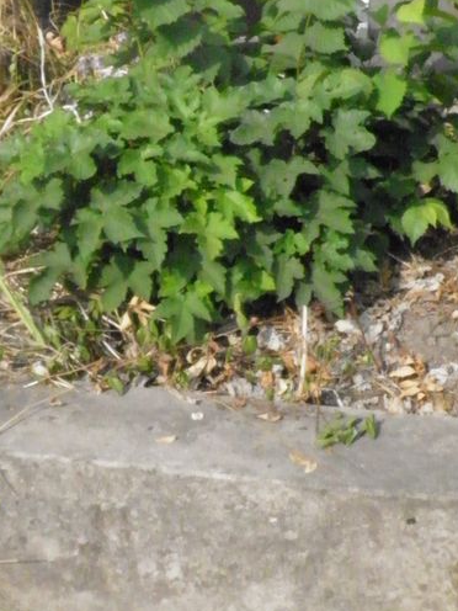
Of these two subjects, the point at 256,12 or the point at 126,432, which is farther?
the point at 256,12

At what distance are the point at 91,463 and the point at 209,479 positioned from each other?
0.85ft

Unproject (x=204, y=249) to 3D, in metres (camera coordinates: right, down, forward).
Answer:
(-0.06, -0.13, 2.97)

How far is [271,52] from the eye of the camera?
349cm

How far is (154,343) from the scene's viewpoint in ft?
10.4

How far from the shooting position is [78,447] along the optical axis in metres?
2.78

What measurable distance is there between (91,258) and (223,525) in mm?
728

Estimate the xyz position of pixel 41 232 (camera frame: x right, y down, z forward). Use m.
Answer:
(-0.51, -0.20, 3.50)

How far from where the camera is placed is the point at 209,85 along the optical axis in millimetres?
3317

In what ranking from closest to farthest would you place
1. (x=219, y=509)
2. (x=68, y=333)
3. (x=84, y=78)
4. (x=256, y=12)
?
1. (x=219, y=509)
2. (x=68, y=333)
3. (x=84, y=78)
4. (x=256, y=12)

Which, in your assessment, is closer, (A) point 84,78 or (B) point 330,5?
(B) point 330,5

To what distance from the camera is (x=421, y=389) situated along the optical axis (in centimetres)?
314

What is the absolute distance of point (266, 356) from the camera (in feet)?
10.5

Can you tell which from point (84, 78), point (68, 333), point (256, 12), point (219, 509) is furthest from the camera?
point (256, 12)

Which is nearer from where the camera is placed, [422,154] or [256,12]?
[422,154]

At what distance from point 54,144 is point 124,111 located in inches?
9.2

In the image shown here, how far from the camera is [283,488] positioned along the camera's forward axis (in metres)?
2.63

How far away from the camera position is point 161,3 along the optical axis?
10.7ft

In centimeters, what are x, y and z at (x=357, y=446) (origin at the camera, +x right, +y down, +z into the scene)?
(28, 30, 274)

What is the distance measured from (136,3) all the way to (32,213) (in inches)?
26.0

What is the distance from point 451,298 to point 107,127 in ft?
3.60

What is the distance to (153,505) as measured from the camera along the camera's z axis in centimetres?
272

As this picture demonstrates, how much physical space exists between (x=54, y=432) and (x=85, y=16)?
4.67 ft
